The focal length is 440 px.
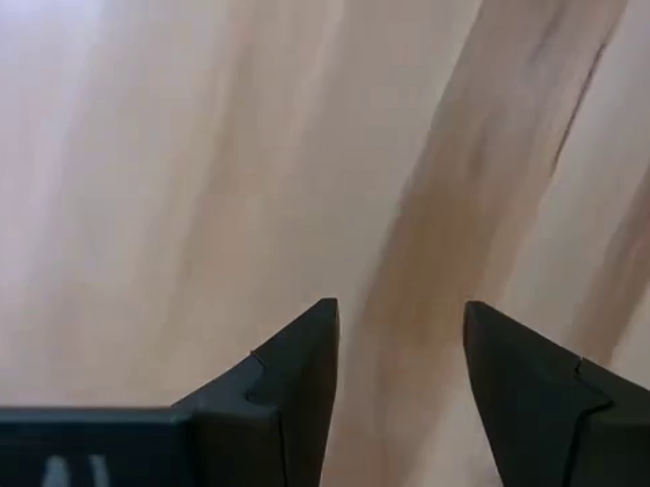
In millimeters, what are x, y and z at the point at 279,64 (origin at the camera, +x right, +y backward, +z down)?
(-16, -161, -64)

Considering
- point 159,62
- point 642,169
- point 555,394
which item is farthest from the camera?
point 159,62

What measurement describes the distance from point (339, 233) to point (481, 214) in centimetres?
5.0

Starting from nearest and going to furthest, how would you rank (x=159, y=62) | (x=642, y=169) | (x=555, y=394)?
(x=555, y=394) → (x=642, y=169) → (x=159, y=62)

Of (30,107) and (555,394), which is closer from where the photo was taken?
(555,394)

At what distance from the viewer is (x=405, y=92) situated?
150 mm

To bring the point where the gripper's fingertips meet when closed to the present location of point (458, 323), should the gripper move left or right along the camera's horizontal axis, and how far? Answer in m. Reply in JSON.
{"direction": "right", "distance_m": 0.025}

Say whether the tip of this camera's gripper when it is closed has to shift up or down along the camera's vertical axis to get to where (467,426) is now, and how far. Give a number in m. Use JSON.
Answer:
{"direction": "down", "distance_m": 0.044}

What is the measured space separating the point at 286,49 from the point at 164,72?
0.157ft

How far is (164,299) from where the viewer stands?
175 mm

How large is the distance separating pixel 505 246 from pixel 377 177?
50 millimetres

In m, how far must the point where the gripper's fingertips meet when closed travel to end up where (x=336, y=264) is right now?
0.055

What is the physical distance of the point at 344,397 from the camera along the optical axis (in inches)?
6.27

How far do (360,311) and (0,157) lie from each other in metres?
0.158

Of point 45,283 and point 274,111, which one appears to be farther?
point 45,283

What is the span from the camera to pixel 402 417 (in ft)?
0.506

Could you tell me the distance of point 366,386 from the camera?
157 millimetres

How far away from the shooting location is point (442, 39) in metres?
0.147

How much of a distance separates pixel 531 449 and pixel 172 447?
6.0 cm

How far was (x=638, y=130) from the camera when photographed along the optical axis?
13.3 cm

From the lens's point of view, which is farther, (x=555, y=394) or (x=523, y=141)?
(x=523, y=141)

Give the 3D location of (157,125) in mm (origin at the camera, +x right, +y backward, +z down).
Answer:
(-63, -173, -45)

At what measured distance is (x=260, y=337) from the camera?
16.6 centimetres

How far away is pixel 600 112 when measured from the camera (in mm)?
135

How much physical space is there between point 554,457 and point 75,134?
19.2cm

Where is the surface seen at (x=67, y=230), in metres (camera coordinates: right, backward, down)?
(-0.101, -0.183, -0.005)

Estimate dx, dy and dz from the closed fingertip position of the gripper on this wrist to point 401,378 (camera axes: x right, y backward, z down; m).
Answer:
(0.006, -0.046, 0.028)
